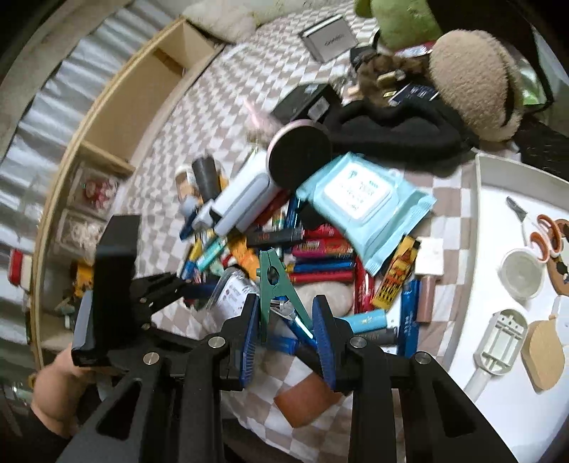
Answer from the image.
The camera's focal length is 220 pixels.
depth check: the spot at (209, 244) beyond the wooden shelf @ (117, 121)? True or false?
false
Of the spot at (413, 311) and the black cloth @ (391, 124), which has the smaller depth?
the spot at (413, 311)
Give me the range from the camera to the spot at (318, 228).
11in
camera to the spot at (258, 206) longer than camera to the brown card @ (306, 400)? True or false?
true
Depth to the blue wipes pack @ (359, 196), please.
9in
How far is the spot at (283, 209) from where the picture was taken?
12in
